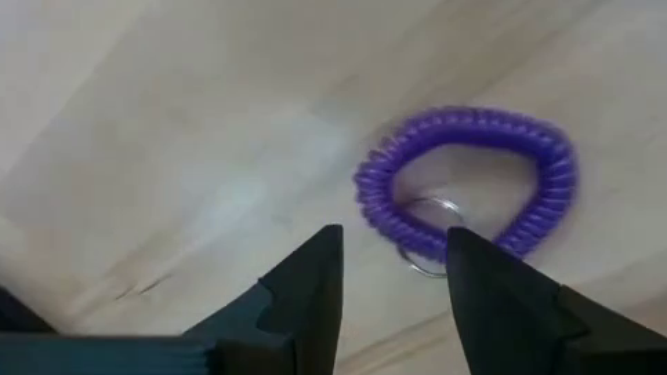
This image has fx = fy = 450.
From where the camera is, is the spot at (613, 335) the more distant one compared to the purple keychain at pixel (467, 193)? Answer yes or no. no
As seen in the photo, which lies farther from the camera: the spot at (58, 312) or the spot at (165, 88)? the spot at (58, 312)
which one is more distant the spot at (290, 339) or the spot at (265, 175) the spot at (265, 175)
